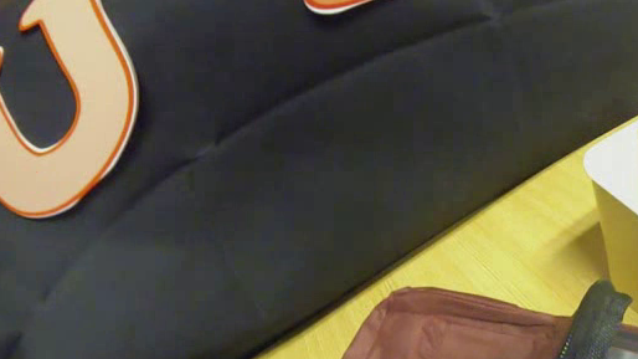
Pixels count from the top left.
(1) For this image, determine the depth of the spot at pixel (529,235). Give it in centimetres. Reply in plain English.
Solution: The depth is 48.0 centimetres.
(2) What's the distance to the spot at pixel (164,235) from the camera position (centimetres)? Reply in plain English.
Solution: It's 45.0 centimetres away.
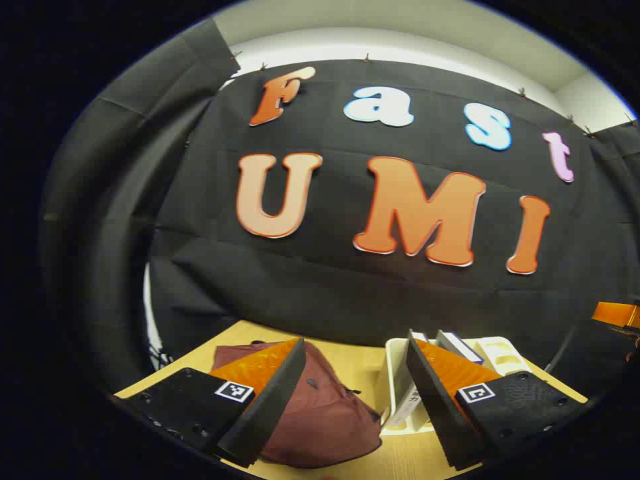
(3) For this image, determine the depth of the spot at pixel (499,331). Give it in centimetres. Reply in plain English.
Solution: The depth is 32.7 centimetres.
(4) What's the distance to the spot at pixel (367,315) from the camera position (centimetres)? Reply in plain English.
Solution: It's 41.6 centimetres away.
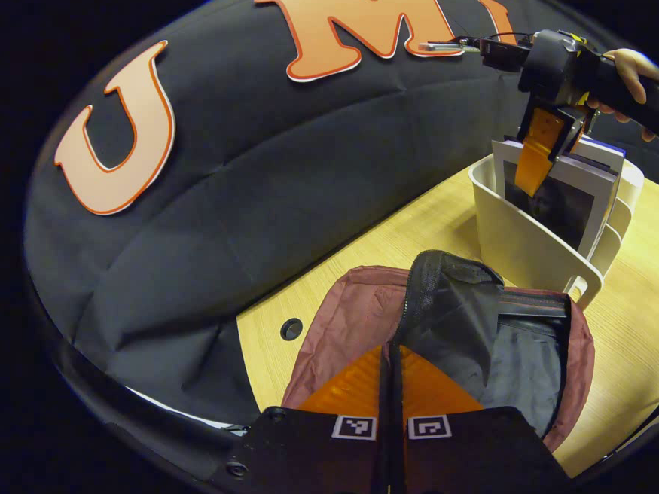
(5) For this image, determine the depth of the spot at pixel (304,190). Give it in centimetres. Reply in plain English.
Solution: The depth is 42.0 centimetres.
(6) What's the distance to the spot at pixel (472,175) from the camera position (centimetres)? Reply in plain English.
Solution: It's 27.3 centimetres away.
